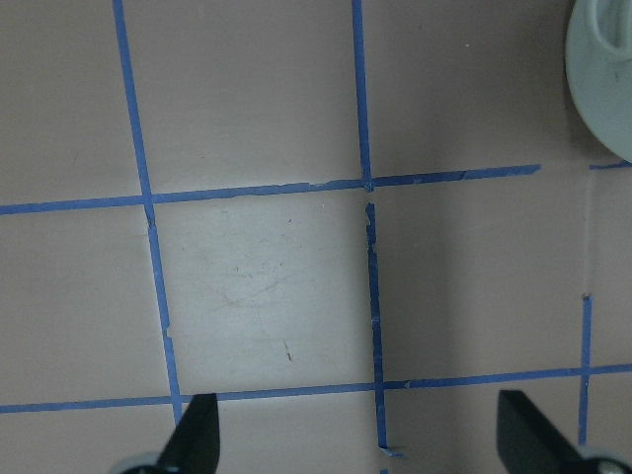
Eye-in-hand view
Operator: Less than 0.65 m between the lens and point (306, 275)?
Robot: yes
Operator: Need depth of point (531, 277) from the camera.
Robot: 0.509 m
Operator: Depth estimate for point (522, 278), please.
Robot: 0.509 m
